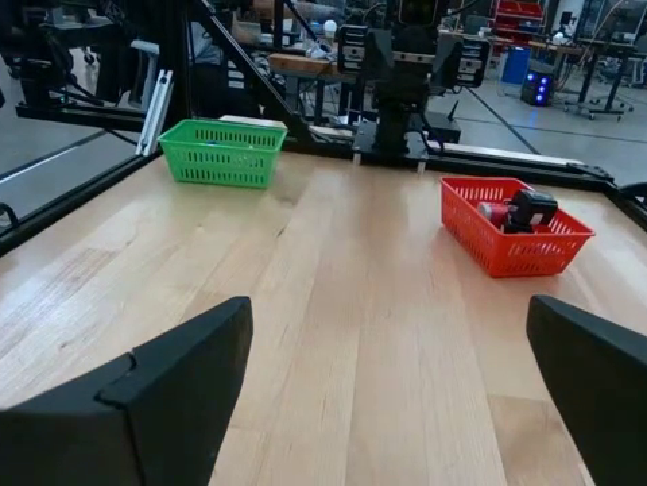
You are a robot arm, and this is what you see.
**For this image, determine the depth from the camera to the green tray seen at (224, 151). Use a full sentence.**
In camera coordinates, the green tray seen at (224, 151) has a depth of 0.567 meters.

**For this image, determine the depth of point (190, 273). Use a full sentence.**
In camera coordinates, point (190, 273) has a depth of 0.408 meters.

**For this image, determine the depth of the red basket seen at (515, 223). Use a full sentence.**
In camera coordinates, the red basket seen at (515, 223) has a depth of 0.463 meters.

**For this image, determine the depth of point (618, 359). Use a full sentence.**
In camera coordinates, point (618, 359) has a depth of 0.072 meters.

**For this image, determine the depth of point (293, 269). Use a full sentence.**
In camera coordinates, point (293, 269) has a depth of 0.425 meters.

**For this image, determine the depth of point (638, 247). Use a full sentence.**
In camera coordinates, point (638, 247) has a depth of 0.524 meters.

